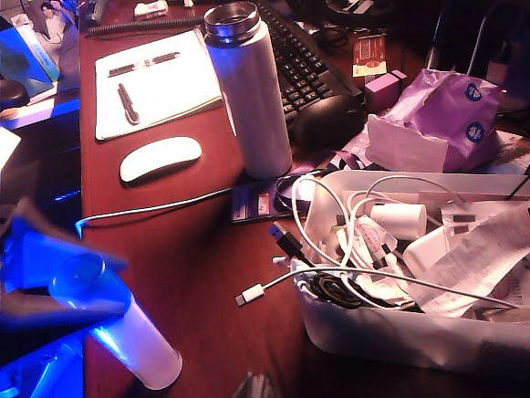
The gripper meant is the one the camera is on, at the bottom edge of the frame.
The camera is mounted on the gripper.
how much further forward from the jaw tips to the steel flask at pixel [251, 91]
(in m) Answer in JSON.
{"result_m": 0.386}
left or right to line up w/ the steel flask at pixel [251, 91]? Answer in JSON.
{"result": "left"}
